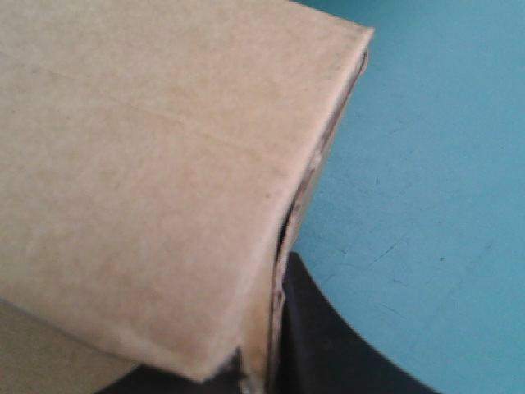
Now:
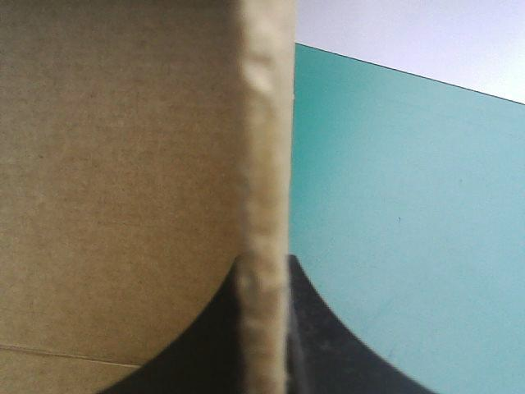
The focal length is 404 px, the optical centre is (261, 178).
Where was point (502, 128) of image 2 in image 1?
out of view
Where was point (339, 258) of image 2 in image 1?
[439, 105]
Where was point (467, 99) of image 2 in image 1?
out of view
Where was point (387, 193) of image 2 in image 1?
[523, 32]
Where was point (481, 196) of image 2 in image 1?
out of view
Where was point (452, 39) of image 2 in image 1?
out of view
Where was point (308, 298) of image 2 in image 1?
on the gripper
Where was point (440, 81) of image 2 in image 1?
out of view
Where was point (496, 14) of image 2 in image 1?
out of view
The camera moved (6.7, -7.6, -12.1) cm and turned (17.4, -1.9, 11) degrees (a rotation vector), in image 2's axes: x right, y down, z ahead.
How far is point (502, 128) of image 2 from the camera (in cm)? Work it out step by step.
In image 1: out of view, so can't triangulate
Estimated depth ≈ 51.5 cm
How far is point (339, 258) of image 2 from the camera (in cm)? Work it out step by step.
In image 1: (439, 105)
Lens distortion: small
With the camera's turn undone = (439, 105) rotated by (-17.4, 1.9, -11) degrees = (446, 194)
Shift in x = 446 − 339 = 107 px
Pixels from centre = 446 − 261 = 185 px
Depth = (focal length × move right − pixels from centre × move ahead) ÷ shift = (404 × 6.7 − 185 × (-12.1)) ÷ 107 = (2706.8 − (-2238.5)) ÷ 107 = 4945.3 ÷ 107 = 46.2 cm
